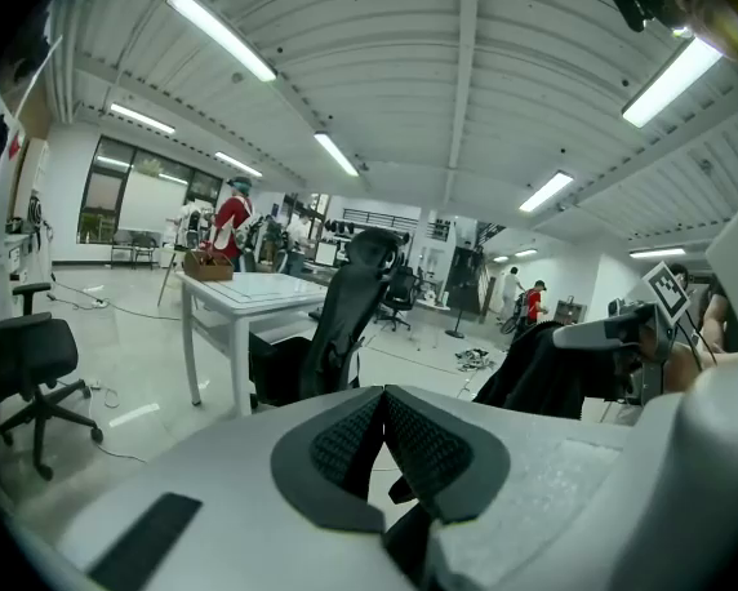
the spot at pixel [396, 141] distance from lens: 2457 millimeters
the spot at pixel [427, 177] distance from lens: 3256 millimeters
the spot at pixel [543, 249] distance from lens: 3800 millimeters
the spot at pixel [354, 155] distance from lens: 3177 millimeters
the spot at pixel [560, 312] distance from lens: 3230 millimeters
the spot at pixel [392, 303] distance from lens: 3434 millimeters
